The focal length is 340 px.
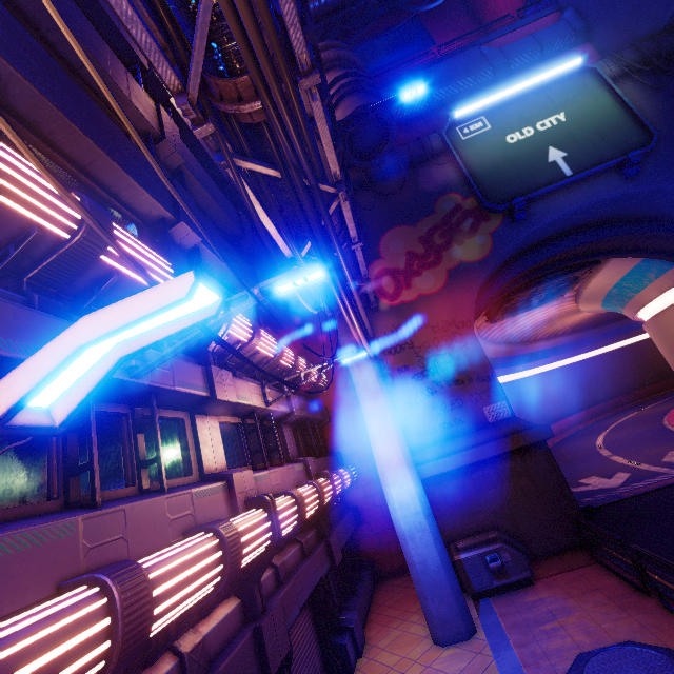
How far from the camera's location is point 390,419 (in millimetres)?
11852

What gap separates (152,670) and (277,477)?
15.1 ft

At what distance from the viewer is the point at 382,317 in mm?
15539

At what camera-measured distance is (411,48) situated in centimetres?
3419

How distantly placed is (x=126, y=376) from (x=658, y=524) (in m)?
16.5

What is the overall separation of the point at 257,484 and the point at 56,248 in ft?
18.9

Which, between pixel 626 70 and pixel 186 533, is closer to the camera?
pixel 186 533

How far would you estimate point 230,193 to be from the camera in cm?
1549

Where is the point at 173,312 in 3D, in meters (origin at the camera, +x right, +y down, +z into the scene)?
(-0.90, -0.14, 1.86)

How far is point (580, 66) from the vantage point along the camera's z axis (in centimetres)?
1619

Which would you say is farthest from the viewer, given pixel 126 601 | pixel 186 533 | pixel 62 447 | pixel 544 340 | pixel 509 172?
pixel 544 340

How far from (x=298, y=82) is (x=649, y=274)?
25.1m

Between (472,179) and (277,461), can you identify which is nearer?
(277,461)

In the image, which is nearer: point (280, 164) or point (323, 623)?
point (280, 164)

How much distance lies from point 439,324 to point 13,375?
1456cm

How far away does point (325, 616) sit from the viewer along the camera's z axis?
9539mm

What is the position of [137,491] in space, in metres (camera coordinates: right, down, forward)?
(-3.00, 2.32, 5.06)

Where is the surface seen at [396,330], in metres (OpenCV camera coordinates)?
(2.69, -0.31, 15.24)

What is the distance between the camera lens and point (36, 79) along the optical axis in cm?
543

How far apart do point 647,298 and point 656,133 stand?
12.8m

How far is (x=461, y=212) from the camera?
16188 mm

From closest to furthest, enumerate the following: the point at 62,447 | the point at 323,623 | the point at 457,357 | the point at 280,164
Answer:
the point at 62,447
the point at 280,164
the point at 323,623
the point at 457,357

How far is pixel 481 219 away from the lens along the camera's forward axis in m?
15.9
